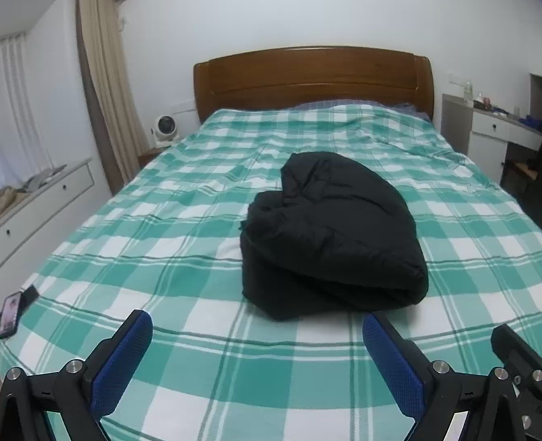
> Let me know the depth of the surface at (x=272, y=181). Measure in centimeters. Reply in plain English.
Measured from the camera, the surface at (x=272, y=181) is 80 cm away.
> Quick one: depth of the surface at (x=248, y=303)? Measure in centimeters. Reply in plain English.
Measured from the camera, the surface at (x=248, y=303) is 38 cm away.
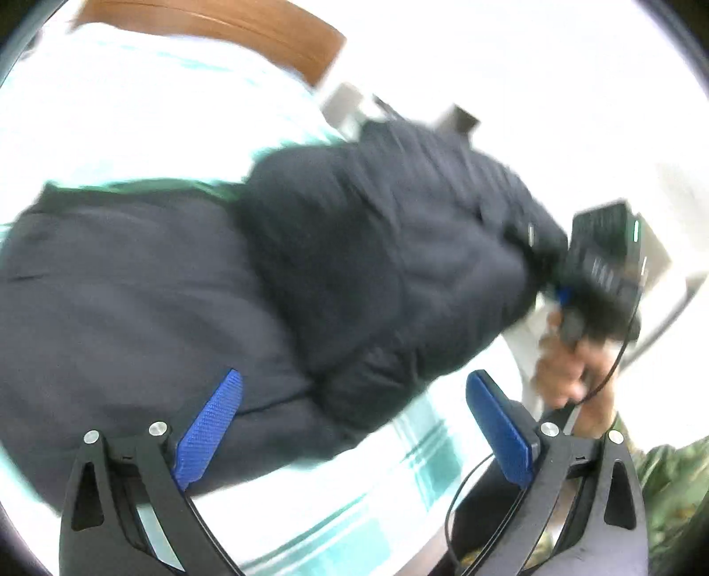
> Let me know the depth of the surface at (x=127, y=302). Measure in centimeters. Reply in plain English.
Measured from the camera, the surface at (x=127, y=302) is 15 cm away.
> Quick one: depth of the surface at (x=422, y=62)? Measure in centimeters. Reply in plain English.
Measured from the camera, the surface at (x=422, y=62) is 162 cm away.
